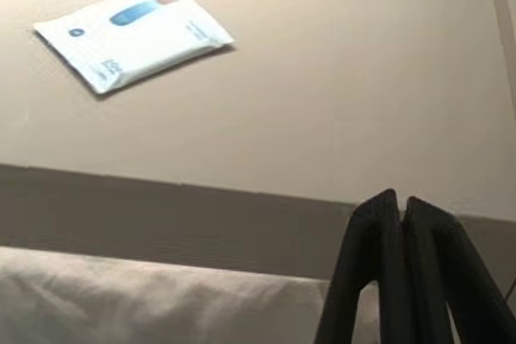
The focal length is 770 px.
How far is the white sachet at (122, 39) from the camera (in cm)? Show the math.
Physical size ≈ 11.9 cm
Edge pixels: (65, 60), (205, 11)
Size in pixels = √((205 - 65)² + (60 - 11)²) = 148 px
Depth = focal length · physical size / size in pixels = 770 · 11.9 / 148 = 61.9 cm
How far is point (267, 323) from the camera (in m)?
0.843
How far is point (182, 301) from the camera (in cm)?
84.1
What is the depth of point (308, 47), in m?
0.633
